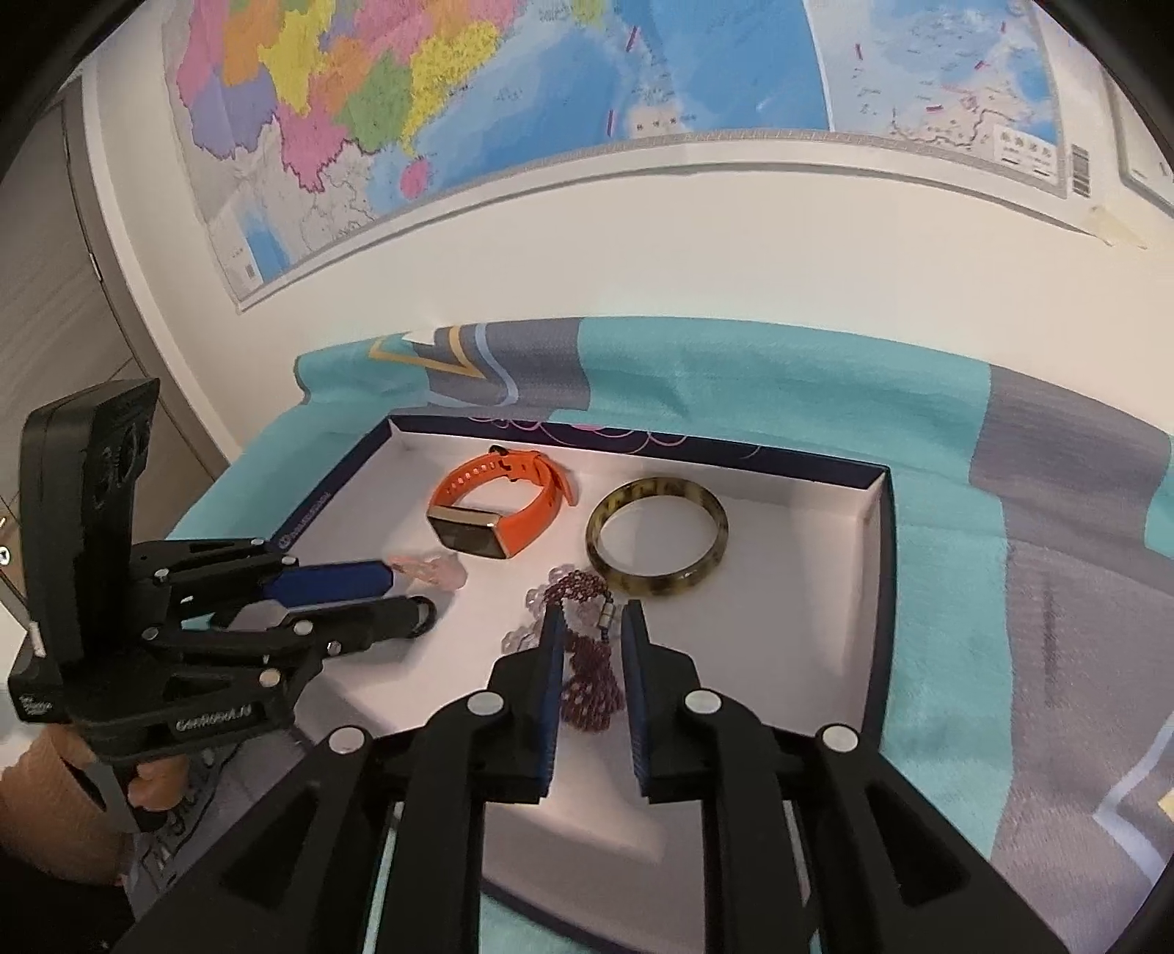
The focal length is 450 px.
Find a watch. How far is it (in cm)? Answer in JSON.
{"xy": [491, 534], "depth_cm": 19.4}
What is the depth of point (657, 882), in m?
0.100
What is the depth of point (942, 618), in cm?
13.1
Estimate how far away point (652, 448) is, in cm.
20.4
